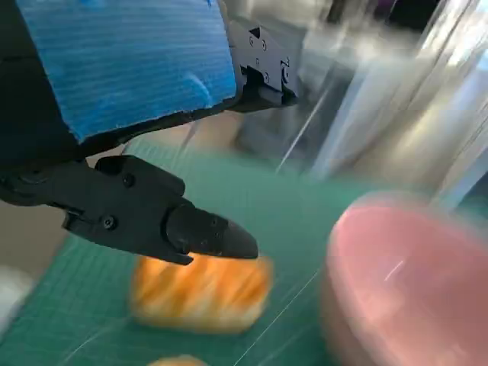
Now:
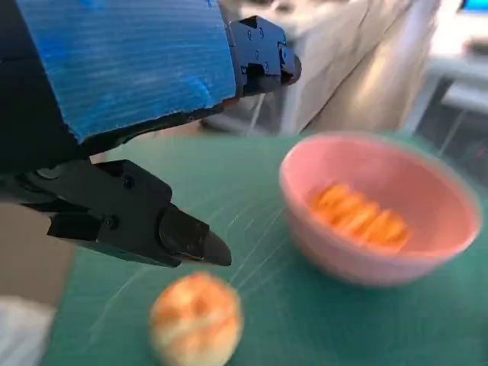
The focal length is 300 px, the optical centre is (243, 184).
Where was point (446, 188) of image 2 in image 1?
out of view
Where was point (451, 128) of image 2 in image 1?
out of view
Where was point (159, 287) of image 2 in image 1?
[150, 347]
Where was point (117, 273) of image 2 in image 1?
[102, 310]
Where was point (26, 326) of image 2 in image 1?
out of view
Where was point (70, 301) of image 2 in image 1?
[30, 339]
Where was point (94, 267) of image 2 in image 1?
[77, 294]
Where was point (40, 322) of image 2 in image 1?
out of view
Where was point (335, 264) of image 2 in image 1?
out of view
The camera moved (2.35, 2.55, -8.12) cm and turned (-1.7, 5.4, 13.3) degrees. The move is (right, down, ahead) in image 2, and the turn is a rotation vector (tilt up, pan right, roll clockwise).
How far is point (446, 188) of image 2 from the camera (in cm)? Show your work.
Match in image 1: out of view, so can't triangulate
Depth by eye: about 32.7 cm
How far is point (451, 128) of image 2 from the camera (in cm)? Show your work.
Match in image 1: out of view, so can't triangulate
Depth by eye: about 115.3 cm
